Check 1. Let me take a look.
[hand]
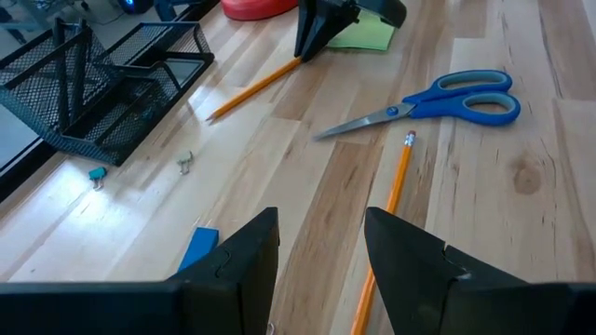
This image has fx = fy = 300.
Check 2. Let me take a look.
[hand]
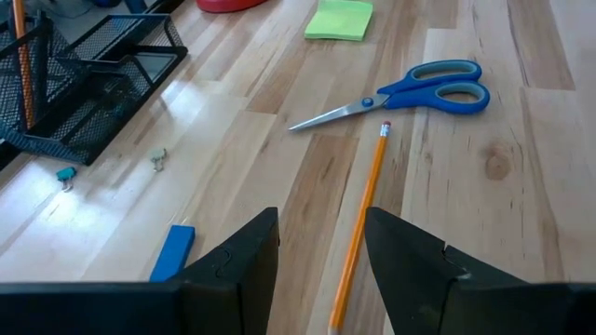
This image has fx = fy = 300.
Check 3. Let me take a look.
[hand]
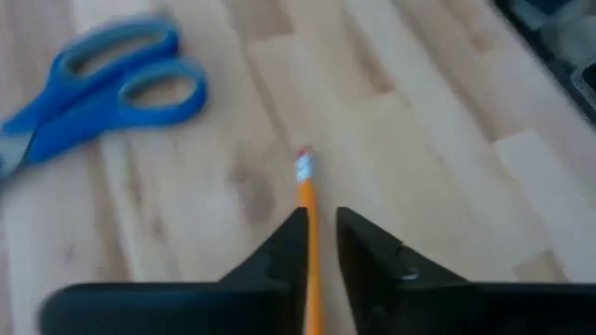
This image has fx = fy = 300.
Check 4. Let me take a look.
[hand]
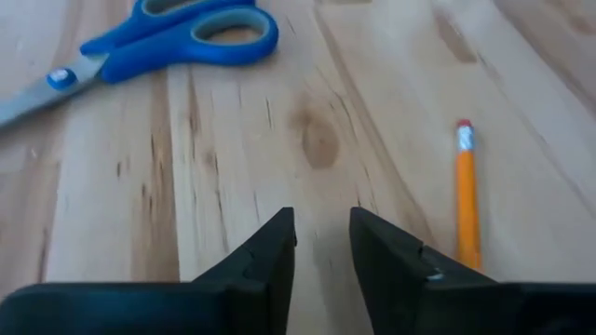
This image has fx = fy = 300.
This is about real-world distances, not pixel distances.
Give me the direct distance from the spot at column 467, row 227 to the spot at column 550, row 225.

about 3.9 cm

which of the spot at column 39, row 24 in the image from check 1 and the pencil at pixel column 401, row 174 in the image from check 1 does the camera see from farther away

the spot at column 39, row 24 in the image from check 1

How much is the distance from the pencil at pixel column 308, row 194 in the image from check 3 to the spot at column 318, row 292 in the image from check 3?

about 4.8 cm

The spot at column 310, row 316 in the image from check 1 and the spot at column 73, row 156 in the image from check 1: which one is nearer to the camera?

the spot at column 310, row 316 in the image from check 1

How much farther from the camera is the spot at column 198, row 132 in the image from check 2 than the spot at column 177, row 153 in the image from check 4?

18.1 cm

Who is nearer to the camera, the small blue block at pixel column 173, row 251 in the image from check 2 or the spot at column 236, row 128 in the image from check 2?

the small blue block at pixel column 173, row 251 in the image from check 2

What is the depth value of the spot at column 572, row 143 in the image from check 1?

about 23.9 cm

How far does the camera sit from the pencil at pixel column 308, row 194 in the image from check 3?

about 15.8 cm

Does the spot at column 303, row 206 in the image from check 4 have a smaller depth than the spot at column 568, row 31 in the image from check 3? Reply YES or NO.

YES

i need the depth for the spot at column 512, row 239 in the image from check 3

about 17.1 cm

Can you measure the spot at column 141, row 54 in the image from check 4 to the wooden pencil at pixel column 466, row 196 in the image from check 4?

about 16.6 cm

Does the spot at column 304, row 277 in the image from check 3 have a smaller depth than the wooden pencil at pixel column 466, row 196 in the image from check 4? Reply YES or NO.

YES

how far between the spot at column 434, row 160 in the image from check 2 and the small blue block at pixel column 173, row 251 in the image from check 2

about 21.8 cm

